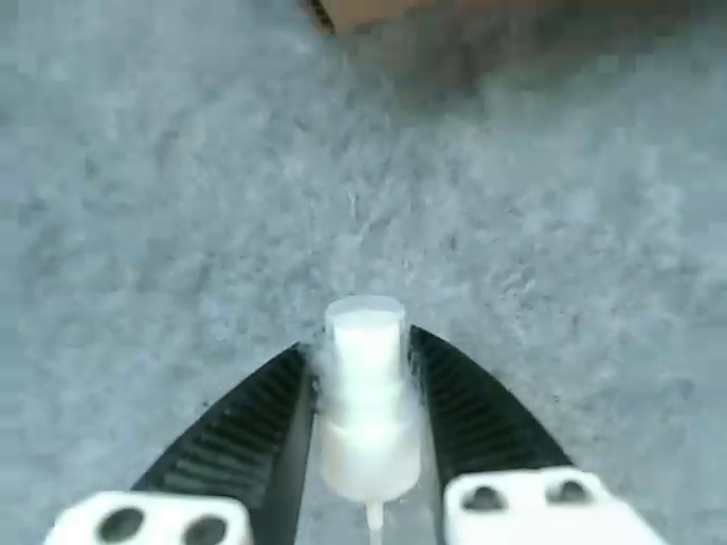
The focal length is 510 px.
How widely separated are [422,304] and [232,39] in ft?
0.284

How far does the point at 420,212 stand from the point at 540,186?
0.105 feet

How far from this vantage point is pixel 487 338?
0.149m

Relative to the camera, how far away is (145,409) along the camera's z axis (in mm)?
164

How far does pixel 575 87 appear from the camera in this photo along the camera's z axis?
0.421ft

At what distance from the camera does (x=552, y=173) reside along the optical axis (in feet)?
0.444

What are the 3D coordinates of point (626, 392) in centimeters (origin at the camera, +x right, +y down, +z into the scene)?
(7.7, 3.5, 15.0)

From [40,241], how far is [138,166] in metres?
0.039

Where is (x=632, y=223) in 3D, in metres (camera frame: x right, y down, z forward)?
(0.072, -0.013, 0.137)

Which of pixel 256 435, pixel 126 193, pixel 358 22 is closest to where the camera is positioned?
pixel 256 435

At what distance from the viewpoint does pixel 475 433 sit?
0.091 m

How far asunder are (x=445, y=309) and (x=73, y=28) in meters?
0.124

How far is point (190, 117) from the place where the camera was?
0.450 feet

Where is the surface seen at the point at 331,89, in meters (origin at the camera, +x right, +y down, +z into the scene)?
(-0.008, -0.047, 0.132)

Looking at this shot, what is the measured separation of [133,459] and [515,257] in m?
0.137

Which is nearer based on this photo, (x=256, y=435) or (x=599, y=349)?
(x=256, y=435)

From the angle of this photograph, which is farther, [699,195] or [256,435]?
[699,195]

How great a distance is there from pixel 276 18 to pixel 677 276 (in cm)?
12.5

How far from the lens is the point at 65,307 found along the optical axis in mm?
156

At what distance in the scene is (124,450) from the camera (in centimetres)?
16.9

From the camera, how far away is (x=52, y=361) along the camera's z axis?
162mm

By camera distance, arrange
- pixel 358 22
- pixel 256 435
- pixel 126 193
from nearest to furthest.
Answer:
pixel 256 435 < pixel 358 22 < pixel 126 193
